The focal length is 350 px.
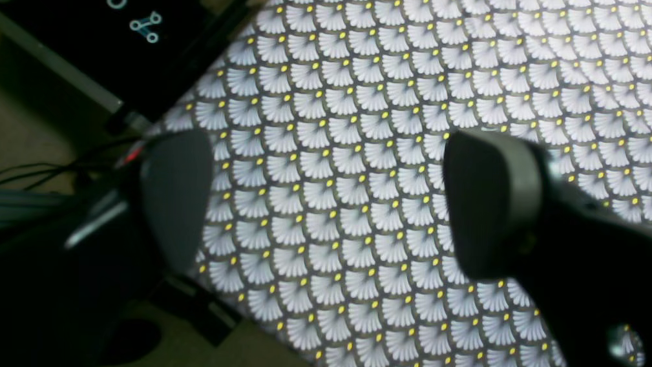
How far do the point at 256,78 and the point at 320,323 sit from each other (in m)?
0.219

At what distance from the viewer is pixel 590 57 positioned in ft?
1.102

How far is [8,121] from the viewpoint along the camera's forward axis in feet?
3.522

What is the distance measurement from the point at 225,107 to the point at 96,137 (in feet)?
3.286

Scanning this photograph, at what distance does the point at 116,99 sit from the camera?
73.2 cm

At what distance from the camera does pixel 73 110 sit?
1.093 meters

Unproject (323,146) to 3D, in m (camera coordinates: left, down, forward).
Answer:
(0.002, -0.033, 0.311)

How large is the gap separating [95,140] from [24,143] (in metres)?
0.206

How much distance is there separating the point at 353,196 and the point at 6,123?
1.275m

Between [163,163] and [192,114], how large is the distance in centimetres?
24.5

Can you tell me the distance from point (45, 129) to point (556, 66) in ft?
4.326

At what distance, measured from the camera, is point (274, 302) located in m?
0.295

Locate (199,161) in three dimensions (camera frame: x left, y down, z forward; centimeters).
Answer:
(3.4, -0.6, 9.5)

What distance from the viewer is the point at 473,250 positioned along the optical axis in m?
0.081

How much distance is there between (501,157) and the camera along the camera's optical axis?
7.0cm

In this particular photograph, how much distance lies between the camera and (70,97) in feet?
3.600

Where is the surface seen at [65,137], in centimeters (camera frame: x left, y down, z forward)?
(79.9, -14.1, 108.1)

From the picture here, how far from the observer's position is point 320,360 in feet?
0.958
